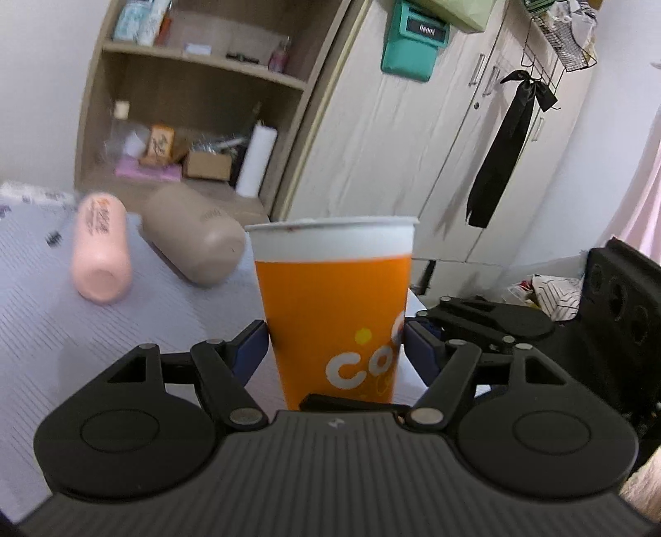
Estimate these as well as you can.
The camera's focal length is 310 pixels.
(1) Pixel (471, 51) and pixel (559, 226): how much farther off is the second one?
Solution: My estimate is 493mm.
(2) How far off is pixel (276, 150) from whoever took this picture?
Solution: Depth: 714mm.
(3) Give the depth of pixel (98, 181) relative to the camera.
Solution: Looks like 542mm.
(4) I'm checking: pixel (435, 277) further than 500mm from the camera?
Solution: yes
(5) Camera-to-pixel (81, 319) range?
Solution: Pixel (81, 319) sits about 190mm away.
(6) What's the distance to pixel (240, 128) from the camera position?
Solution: Looks like 850mm.
